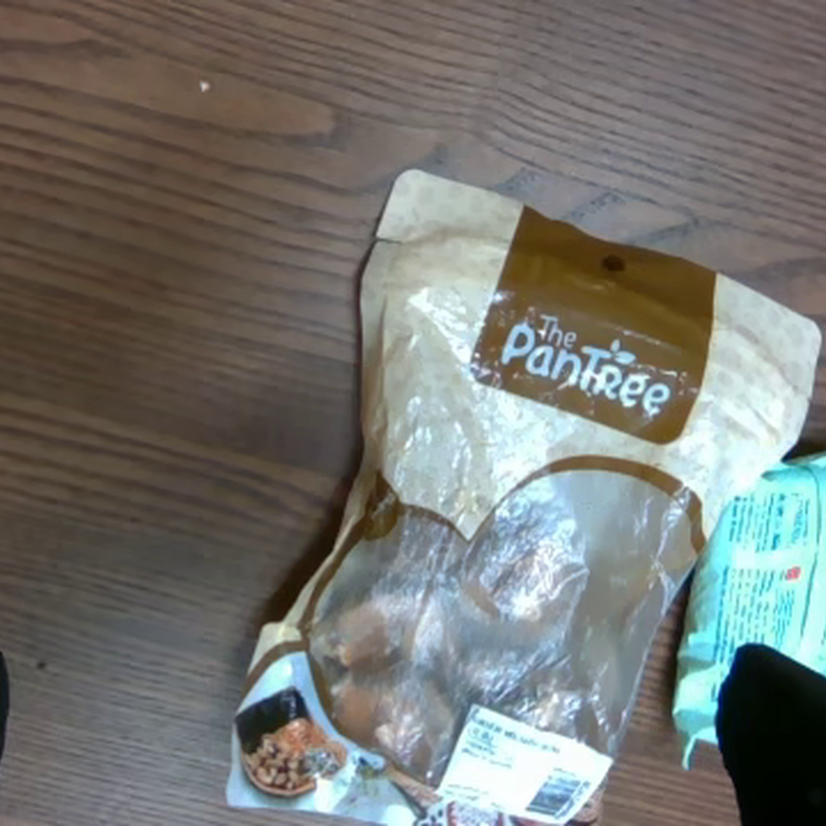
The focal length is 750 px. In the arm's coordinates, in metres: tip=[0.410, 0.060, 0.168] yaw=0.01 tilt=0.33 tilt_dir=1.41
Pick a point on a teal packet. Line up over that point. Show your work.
Teal packet: pixel (806, 563)
Where the gripper would land: (322, 445)
Gap right in the image ≈ 0.166 m
Gap up in the image ≈ -0.036 m
Image right, in the arm's axes = (cos(yaw), sin(yaw)) = (cos(0.01), sin(0.01)) = (1.000, 0.010)
Image up, in the arm's axes = (-sin(yaw), cos(yaw)) = (-0.010, 1.000)
Move = gap right · image right + gap up · image up = 0.166 · (1.000, 0.010) + (-0.036) · (-0.010, 1.000) = (0.166, -0.034) m
New position = tip + move = (0.410, 0.060) + (0.166, -0.034) = (0.576, 0.026) m
Distance to move = √(0.166² + (-0.034)²) = 0.169 m
Lined up before the move (within 0.02 m)? 0.169 ≥ 0.02, so no
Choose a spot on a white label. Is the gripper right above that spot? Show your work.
White label: pixel (521, 772)
Where the gripper would land: (322, 445)
Gap right in the image ≈ 0.066 m
Gap up in the image ≈ -0.105 m
Image right, in the arm's axes = (cos(yaw), sin(yaw)) = (cos(0.01), sin(0.01)) = (1.000, 0.010)
Image up, in the arm's axes = (-sin(yaw), cos(yaw)) = (-0.010, 1.000)
Move = gap right · image right + gap up · image up = 0.066 · (1.000, 0.010) + (-0.105) · (-0.010, 1.000) = (0.067, -0.104) m
New position = tip + move = (0.410, 0.060) + (0.067, -0.104) = (0.477, -0.044) m
Distance to move = √(0.067² + (-0.104)²) = 0.124 m
Lined up (within 0.02 m)? 0.124 ≥ 0.02, so no
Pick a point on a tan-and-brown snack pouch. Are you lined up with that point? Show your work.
Tan-and-brown snack pouch: pixel (588, 377)
Where the gripper would land: (322, 445)
Gap right in the image ≈ 0.082 m
Gap up in the image ≈ 0.028 m
Image right, in the arm's axes = (cos(yaw), sin(yaw)) = (cos(0.01), sin(0.01)) = (1.000, 0.010)
Image up, in the arm's axes = (-sin(yaw), cos(yaw)) = (-0.010, 1.000)
Move = gap right · image right + gap up · image up = 0.082 · (1.000, 0.010) + 0.028 · (-0.010, 1.000) = (0.082, 0.029) m
New position = tip + move = (0.410, 0.060) + (0.082, 0.029) = (0.492, 0.089) m
Distance to move = √(0.082² + 0.029²) = 0.087 m
Lined up (within 0.02 m)? 0.087 ≥ 0.02, so no
